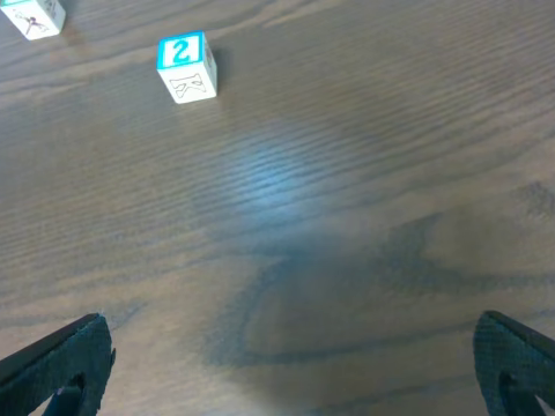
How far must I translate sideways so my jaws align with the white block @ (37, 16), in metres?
Left: 0.200 m
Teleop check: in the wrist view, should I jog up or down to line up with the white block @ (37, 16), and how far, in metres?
Up: 0.086 m
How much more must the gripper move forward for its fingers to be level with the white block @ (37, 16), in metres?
0.257 m
